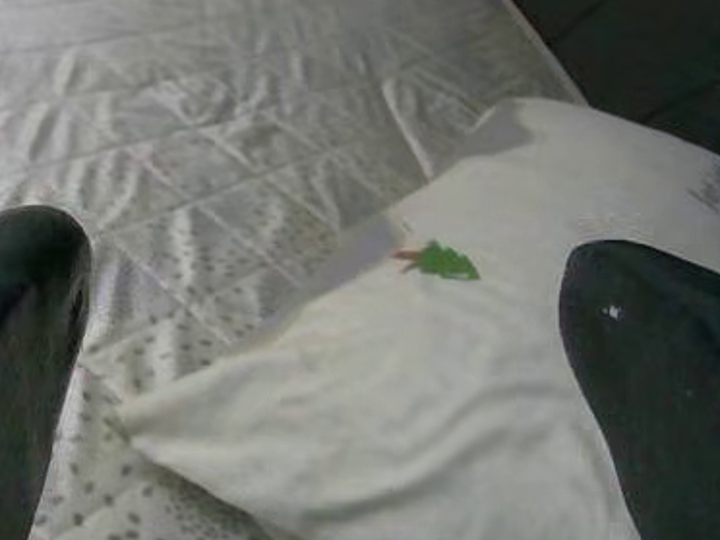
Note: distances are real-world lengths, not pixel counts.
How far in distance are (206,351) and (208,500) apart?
12.3 centimetres

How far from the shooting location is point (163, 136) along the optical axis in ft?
2.510

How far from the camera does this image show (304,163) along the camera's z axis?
2.656ft

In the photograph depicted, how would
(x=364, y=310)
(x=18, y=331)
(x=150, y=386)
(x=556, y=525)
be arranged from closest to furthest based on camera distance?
(x=18, y=331), (x=556, y=525), (x=364, y=310), (x=150, y=386)

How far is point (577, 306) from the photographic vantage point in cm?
10.4

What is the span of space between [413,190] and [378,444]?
44.9 centimetres

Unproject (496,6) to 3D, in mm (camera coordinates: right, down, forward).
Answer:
(229, -442, 1336)

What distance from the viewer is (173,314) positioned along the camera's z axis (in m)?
0.594

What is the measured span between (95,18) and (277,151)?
299mm

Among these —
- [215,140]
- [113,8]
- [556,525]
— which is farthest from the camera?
[113,8]

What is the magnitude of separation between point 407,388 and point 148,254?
28.2 cm

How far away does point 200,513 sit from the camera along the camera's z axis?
1.575 feet

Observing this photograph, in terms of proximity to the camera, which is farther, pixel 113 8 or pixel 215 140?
pixel 113 8

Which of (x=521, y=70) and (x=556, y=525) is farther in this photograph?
(x=521, y=70)

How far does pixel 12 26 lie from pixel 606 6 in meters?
0.792

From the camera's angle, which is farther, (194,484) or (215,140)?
(215,140)

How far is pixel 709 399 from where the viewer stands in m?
0.077

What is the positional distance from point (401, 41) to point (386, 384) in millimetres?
774

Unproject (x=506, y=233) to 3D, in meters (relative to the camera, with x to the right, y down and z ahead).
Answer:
(0.096, -0.025, 0.539)

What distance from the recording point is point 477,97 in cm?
106.1

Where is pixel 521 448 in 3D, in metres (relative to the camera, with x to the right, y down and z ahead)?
(0.082, 0.090, 0.425)

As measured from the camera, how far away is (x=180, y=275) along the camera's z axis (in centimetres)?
62.7

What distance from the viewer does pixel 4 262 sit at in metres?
0.079
